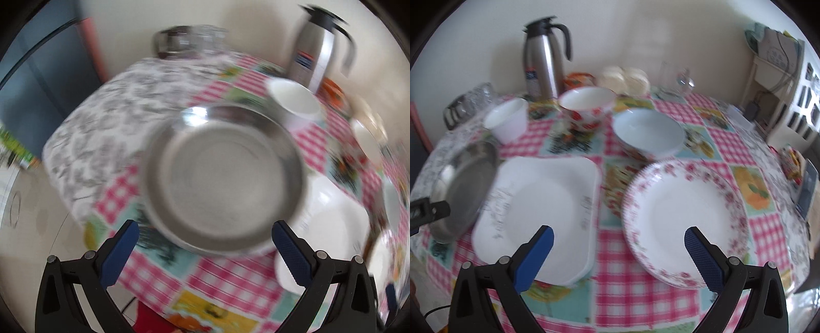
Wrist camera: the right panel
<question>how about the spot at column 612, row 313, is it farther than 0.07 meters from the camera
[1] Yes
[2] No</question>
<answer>1</answer>
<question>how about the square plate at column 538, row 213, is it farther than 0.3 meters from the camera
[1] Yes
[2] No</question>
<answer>2</answer>
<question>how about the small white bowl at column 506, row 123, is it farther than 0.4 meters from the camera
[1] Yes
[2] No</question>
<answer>2</answer>
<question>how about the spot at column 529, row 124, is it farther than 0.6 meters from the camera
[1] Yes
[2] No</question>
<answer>2</answer>
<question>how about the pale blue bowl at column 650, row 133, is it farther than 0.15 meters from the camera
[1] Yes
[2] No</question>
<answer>1</answer>
